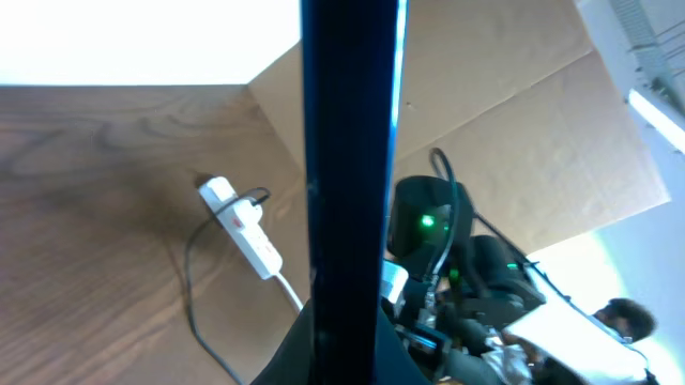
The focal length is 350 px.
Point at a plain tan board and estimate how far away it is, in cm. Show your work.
Location: (554, 169)
Edge pixels: (493, 109), (562, 239)
Size in the image = √((562 − 493)² + (239 − 109)²) = 147 px
Physical size ≈ 38.0 cm
Depth = focal length × physical size / size in the image = 350 × 38.0 / 147 = 90.5 cm
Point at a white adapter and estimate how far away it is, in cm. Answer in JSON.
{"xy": [239, 218], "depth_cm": 59.0}
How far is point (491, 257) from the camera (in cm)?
32.6
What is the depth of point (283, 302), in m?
0.662
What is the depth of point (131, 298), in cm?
41.6
